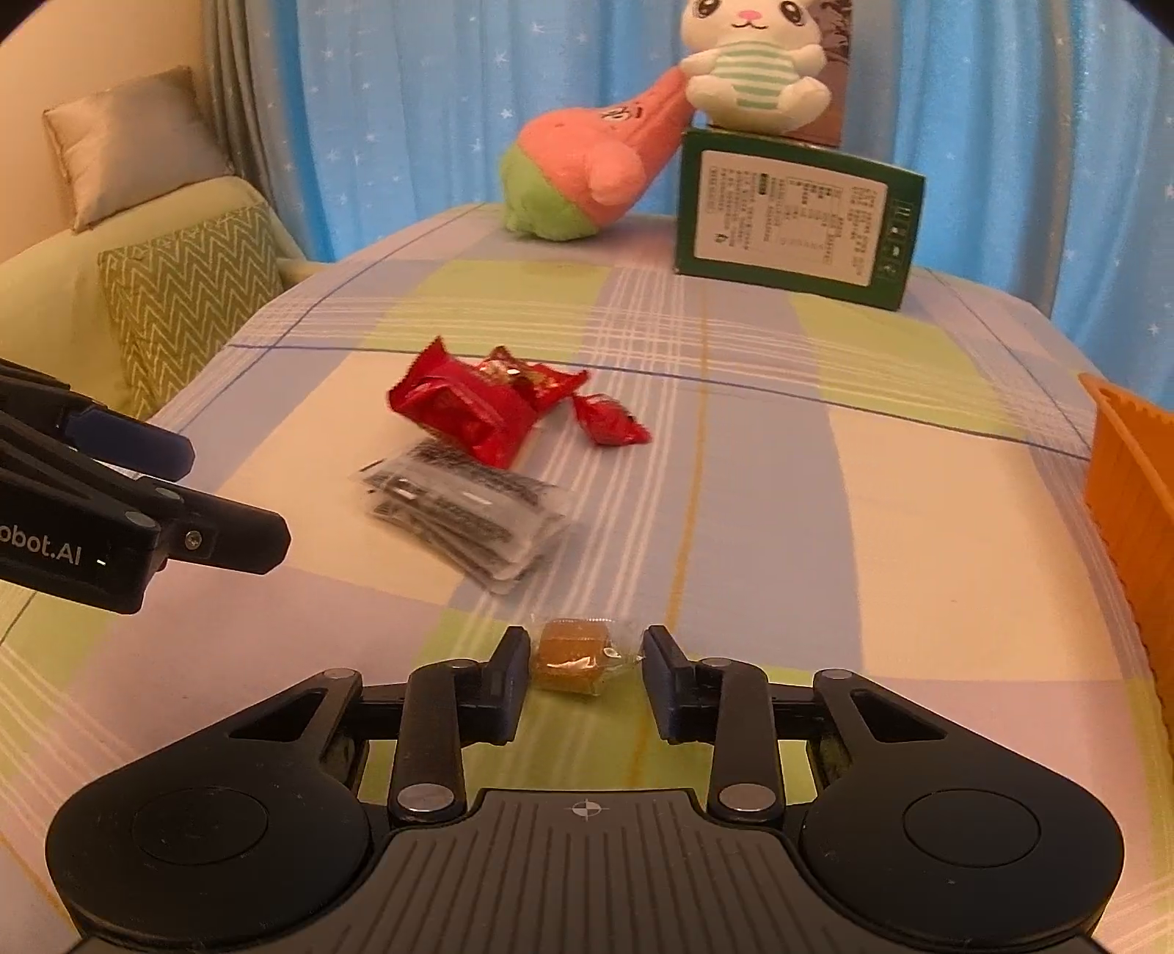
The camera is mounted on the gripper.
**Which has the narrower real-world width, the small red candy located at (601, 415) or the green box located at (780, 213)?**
The small red candy

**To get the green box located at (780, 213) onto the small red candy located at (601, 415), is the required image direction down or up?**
Down

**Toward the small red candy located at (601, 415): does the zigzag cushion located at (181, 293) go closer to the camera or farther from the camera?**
Closer

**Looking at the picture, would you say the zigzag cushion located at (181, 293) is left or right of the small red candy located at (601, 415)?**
Left

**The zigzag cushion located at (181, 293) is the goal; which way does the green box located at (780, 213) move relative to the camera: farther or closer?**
Farther

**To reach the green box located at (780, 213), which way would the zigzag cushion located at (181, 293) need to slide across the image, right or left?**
Right

